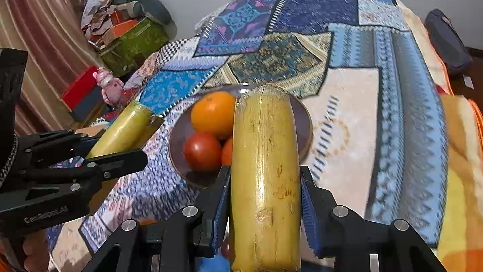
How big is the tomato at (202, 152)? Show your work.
Real span ≈ 4.5 cm
Edges: (201, 173), (203, 133)
Span in the image = √((203 − 201)² + (173 − 133)²) = 40 px
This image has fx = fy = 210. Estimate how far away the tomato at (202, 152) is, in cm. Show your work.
Distance from the camera = focal length × real span ÷ span in the image = 210 × 4.5 ÷ 40 = 23.6 cm
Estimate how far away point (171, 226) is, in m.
0.07
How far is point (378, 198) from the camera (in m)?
0.17
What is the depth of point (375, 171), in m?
0.19
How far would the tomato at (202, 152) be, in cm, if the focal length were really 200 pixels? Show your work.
Distance from the camera = focal length × real span ÷ span in the image = 200 × 4.5 ÷ 40 = 22.5 cm
